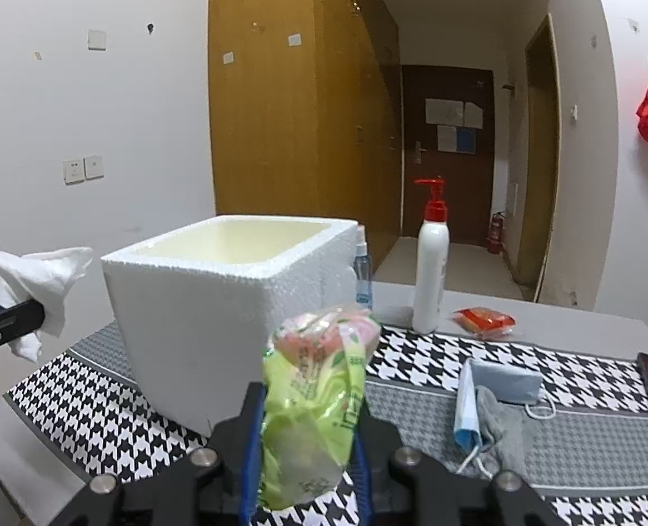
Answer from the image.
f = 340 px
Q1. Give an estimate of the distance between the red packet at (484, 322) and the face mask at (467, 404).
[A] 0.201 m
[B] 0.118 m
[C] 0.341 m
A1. [A] 0.201 m

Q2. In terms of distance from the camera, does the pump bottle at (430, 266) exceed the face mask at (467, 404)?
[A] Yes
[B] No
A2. [A] Yes

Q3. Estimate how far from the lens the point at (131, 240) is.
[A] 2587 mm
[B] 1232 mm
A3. [B] 1232 mm

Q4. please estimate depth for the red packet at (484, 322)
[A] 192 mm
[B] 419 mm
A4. [B] 419 mm

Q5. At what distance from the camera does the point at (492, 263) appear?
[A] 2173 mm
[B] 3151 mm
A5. [B] 3151 mm

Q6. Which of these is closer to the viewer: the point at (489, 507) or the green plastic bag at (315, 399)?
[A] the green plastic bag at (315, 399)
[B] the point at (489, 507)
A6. [B] the point at (489, 507)

